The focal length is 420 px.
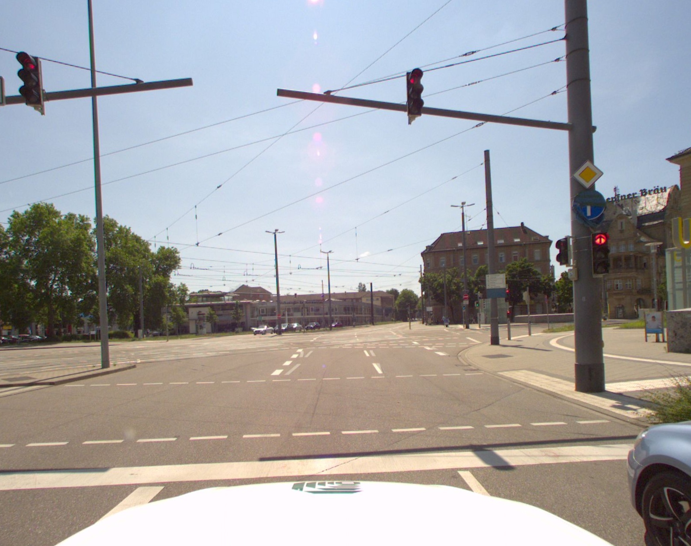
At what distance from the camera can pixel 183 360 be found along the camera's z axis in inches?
695

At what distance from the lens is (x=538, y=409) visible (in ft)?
23.4

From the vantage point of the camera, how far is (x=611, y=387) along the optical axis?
29.0 ft

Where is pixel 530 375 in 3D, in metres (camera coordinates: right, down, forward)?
(4.88, 2.72, 11.18)

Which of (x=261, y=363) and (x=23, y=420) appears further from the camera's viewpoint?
(x=261, y=363)

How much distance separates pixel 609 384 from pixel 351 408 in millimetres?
5945

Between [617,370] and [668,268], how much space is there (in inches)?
542

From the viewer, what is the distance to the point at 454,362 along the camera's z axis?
15493mm

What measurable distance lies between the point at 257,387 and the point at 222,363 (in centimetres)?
698

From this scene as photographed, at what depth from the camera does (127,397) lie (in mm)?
8616

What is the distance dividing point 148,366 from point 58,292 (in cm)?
5935

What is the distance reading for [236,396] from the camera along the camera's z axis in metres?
8.70

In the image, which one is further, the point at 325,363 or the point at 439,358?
the point at 439,358

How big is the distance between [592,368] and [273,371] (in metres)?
9.31

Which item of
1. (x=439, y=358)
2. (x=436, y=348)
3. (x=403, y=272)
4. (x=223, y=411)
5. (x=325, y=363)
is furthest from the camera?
(x=403, y=272)

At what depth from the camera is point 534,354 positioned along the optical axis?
1623 cm

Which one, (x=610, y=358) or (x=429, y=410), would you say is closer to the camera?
(x=429, y=410)

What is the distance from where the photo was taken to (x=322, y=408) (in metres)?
7.25

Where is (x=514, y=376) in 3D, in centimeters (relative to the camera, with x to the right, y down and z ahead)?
(447, 275, 1119)

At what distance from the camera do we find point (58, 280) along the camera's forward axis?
6039cm

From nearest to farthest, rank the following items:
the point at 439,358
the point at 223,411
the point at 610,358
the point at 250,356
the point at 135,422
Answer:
the point at 135,422, the point at 223,411, the point at 610,358, the point at 439,358, the point at 250,356

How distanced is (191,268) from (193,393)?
20.0 metres

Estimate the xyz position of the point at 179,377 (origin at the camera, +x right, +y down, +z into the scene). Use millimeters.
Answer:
(-5069, 3136, 12170)
